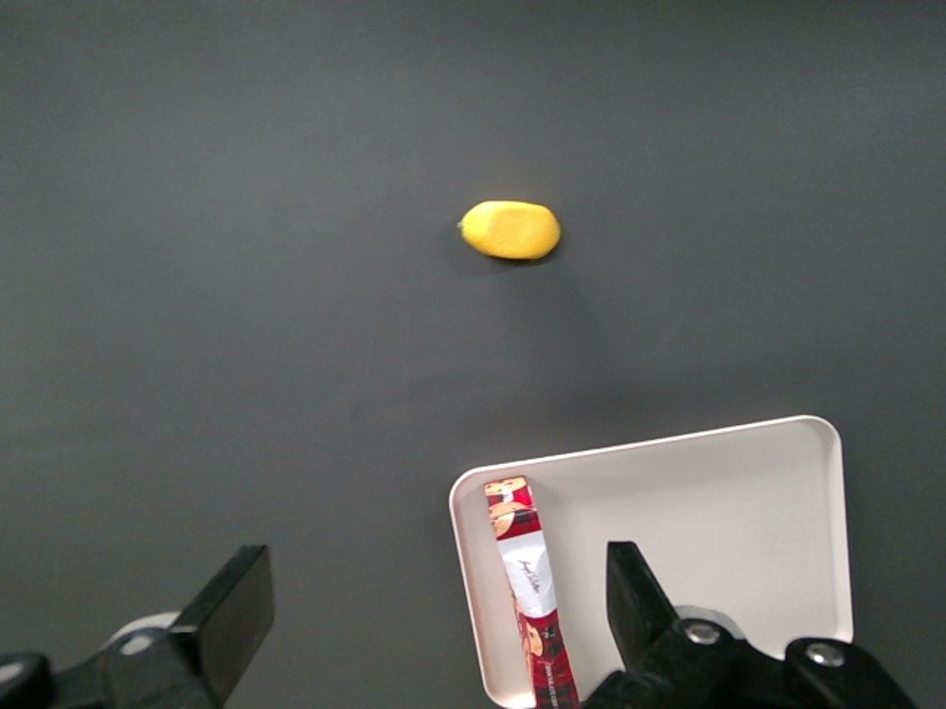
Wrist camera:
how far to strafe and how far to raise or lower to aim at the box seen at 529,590 5.9 cm to the right / 19.4 cm down
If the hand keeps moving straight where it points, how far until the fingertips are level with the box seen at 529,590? 29.7 cm
